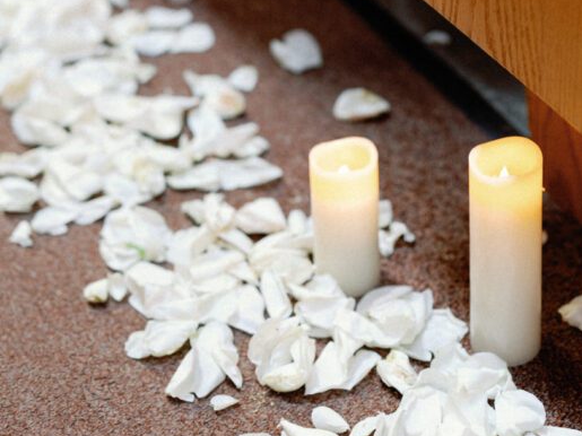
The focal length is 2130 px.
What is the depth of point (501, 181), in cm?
159.9
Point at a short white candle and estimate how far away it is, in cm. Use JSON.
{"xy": [505, 247], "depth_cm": 161.2}
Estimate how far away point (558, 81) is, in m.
1.47
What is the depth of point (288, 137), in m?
1.94
